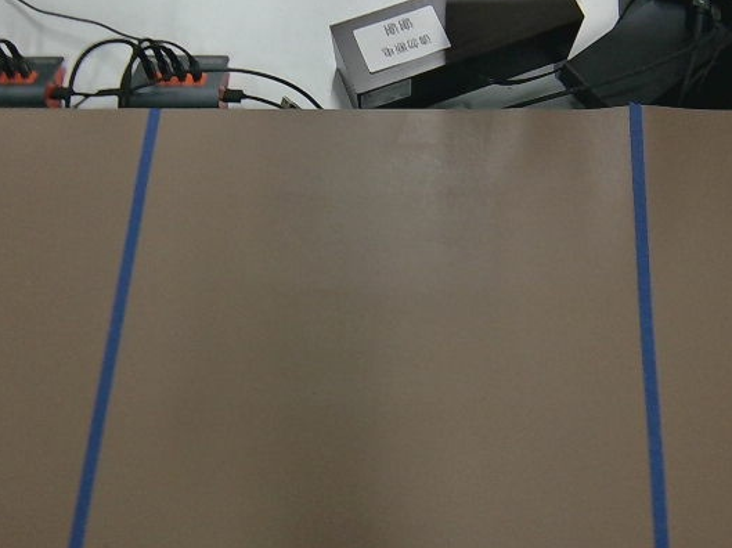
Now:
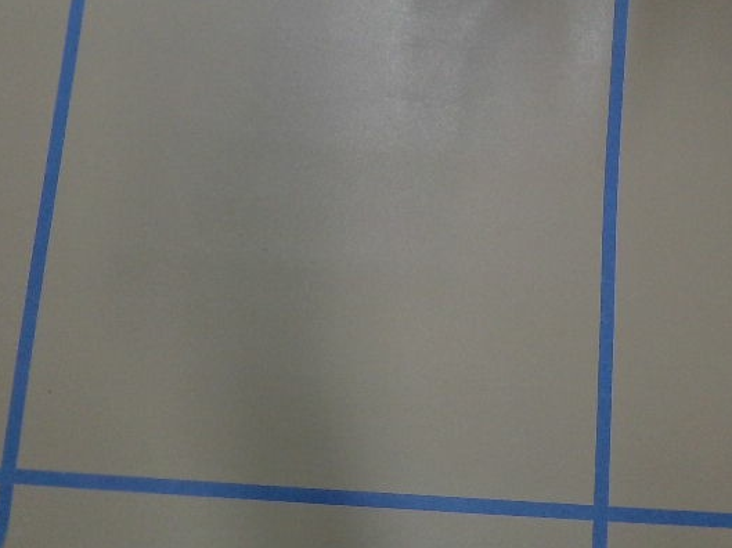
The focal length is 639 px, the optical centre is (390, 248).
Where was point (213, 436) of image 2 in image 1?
out of view
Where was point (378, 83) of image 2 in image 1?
[416, 231]
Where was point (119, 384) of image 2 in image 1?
[180, 538]
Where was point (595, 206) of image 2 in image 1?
[634, 335]
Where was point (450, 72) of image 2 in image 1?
[482, 216]
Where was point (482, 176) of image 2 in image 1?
[521, 312]
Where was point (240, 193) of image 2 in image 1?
[292, 341]
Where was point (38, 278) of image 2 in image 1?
[103, 435]
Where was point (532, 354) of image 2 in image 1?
[587, 489]
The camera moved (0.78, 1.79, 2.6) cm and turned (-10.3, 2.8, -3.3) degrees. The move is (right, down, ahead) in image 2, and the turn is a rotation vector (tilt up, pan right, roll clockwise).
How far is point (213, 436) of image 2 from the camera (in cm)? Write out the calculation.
Match in image 1: out of view, so can't triangulate
Estimated depth: about 43.3 cm
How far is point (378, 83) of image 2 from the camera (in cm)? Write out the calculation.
Match in image 1: (416, 231)
Lens distortion: small
With the camera's turn undone = (416, 231) rotated by (10.3, -2.8, 3.3) degrees = (389, 115)
Parallax in y = 115 - 83 = 32 px
Pixels from centre = 115 - 248 = -133 px
Depth = (focal length * move down - pixels from centre * move ahead) / parallax = (639 * 1.79 - (-133) * 2.6) / 32 = (1143.81 - (-345.8)) / 32 = 1489.61 / 32 = 46.6 cm
